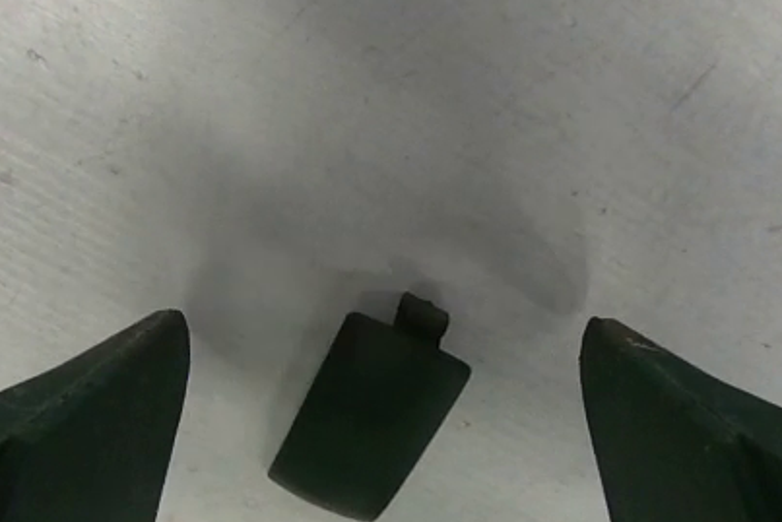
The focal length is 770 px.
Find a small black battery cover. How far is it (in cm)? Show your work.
Pixel: (367, 416)
Edges: (316, 375), (434, 434)
Size in the image = √((434 − 316)² + (434 − 375)²) = 132 px
Physical size ≈ 2.7 cm
Distance = focal length × physical size / size in the image = 770 × 2.7 / 132 = 15.8 cm
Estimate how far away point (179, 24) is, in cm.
12.6
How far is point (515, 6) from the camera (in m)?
0.126
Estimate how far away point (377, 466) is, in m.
0.161
